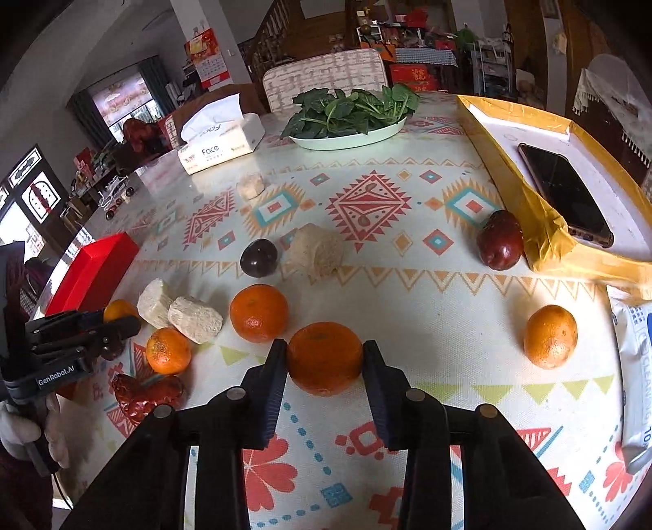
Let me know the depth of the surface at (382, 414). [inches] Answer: 2.8 in
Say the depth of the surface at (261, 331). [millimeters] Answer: 133 mm
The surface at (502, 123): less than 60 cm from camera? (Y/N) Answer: Y
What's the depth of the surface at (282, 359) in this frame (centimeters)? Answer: 10.6 cm
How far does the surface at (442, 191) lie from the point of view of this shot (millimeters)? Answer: 194 mm
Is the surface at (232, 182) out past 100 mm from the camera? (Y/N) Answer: Y
